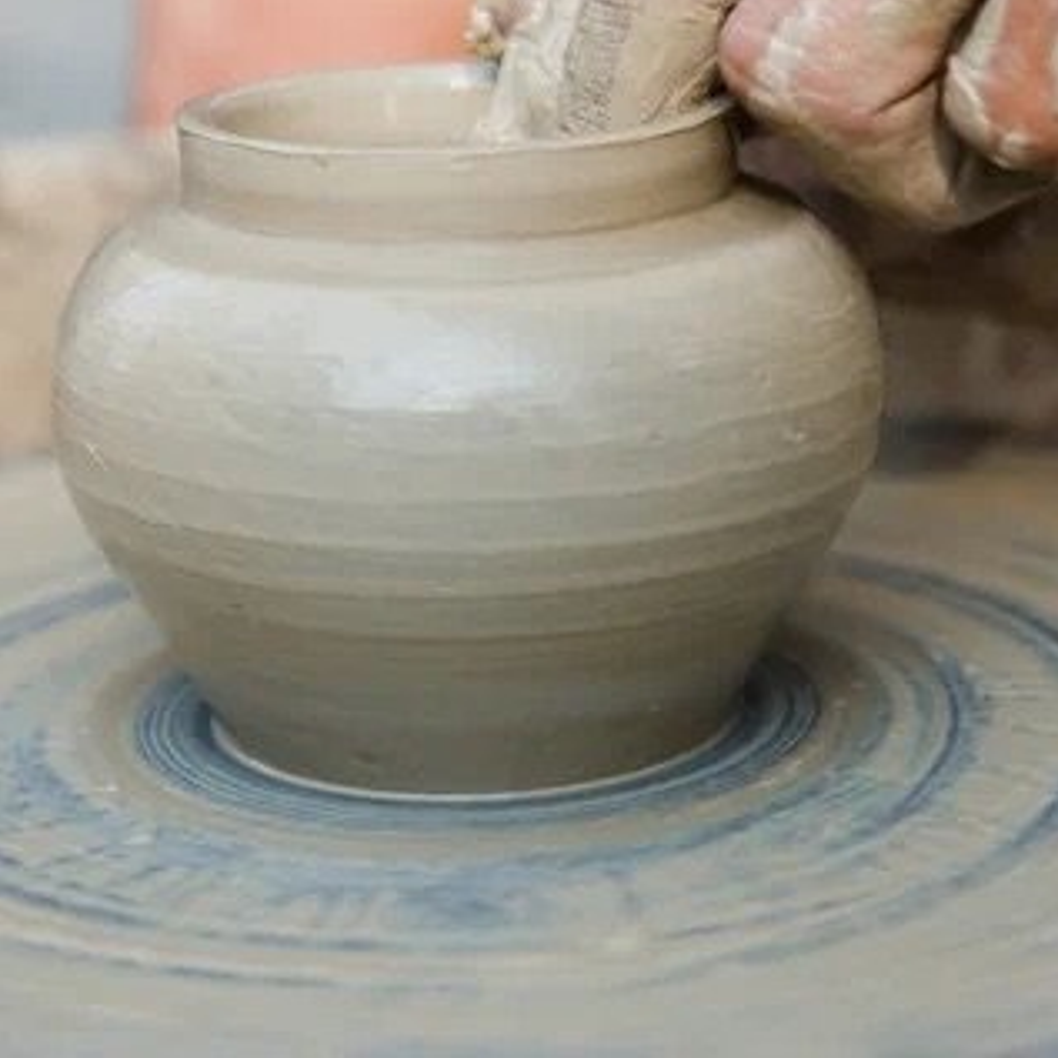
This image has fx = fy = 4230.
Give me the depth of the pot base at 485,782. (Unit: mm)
719 mm.
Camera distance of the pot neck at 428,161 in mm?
699 mm.
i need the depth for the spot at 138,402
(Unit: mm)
710 mm.
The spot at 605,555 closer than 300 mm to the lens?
No.
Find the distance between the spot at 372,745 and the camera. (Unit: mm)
720 mm.
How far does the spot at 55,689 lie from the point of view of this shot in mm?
781 mm.
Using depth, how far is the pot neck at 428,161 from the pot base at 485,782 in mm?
107 mm.
